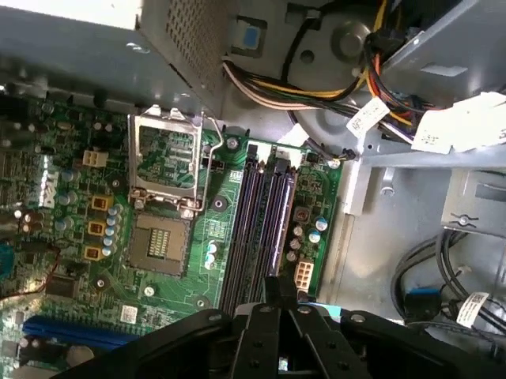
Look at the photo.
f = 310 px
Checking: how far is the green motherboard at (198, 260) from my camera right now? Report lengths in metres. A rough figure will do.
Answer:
0.23 m.
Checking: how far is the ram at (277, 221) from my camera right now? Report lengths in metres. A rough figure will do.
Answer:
0.22 m.
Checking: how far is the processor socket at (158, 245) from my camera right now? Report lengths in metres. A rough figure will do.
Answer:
0.23 m.
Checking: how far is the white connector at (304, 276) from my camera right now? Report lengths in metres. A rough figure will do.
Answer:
0.22 m.
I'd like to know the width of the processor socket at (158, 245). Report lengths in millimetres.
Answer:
40 mm.
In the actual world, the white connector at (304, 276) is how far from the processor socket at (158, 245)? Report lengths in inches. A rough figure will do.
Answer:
4 in.
